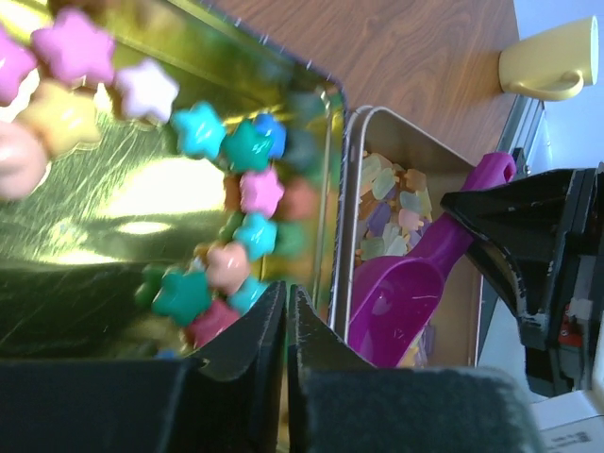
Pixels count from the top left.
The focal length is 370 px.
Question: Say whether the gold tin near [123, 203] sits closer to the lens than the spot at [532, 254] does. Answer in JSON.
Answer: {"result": true}

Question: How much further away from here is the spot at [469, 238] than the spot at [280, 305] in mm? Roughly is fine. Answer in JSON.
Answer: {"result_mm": 119}

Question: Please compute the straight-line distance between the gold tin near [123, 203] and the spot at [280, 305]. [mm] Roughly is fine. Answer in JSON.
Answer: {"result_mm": 78}

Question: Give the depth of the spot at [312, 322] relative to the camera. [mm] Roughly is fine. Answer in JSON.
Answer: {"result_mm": 99}

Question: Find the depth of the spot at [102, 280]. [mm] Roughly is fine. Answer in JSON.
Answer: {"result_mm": 139}

